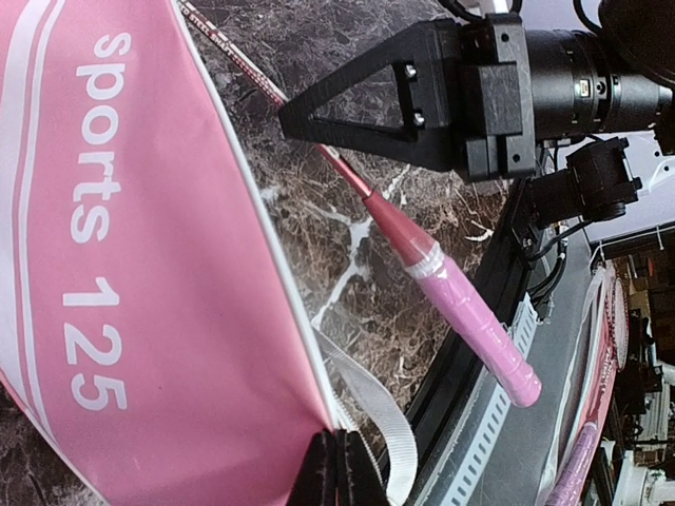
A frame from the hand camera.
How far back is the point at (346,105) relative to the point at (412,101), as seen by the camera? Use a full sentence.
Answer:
Depth-wise, the point at (346,105) exceeds the point at (412,101) by 120 millimetres.
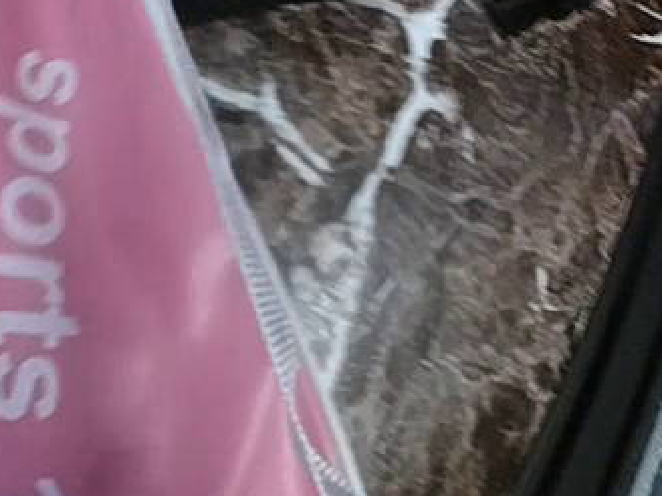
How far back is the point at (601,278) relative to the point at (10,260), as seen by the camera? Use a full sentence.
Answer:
Depth-wise, the point at (601,278) exceeds the point at (10,260) by 112 millimetres.
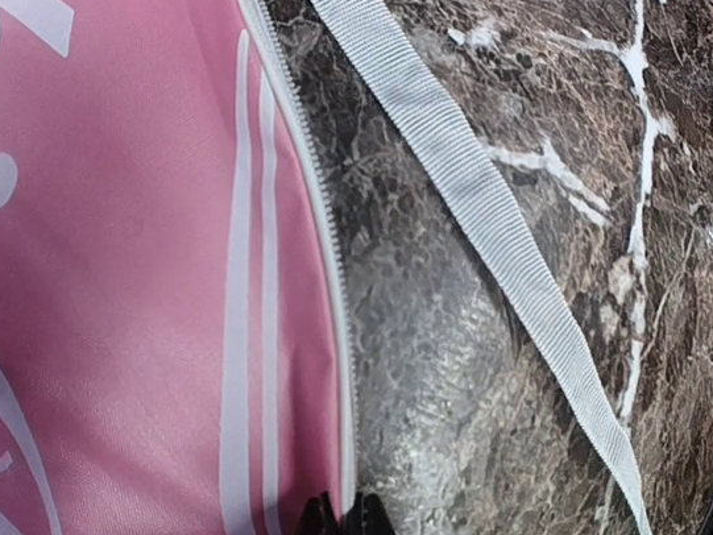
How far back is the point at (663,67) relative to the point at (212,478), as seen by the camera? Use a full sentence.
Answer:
Depth-wise, the point at (663,67) exceeds the point at (212,478) by 51 millimetres.
